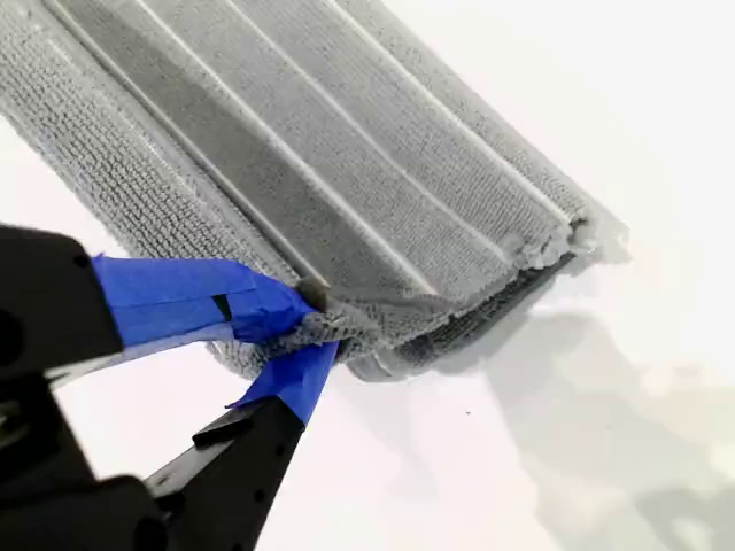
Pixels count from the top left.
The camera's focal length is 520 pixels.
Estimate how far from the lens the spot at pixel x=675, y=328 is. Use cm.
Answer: approx. 15 cm
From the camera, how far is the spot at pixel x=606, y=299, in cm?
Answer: approx. 16 cm
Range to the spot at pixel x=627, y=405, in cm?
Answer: approx. 17 cm
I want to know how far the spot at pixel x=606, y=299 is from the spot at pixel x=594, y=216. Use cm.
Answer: approx. 3 cm
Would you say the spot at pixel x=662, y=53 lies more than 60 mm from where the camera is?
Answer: yes
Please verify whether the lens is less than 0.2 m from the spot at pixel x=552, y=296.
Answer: yes
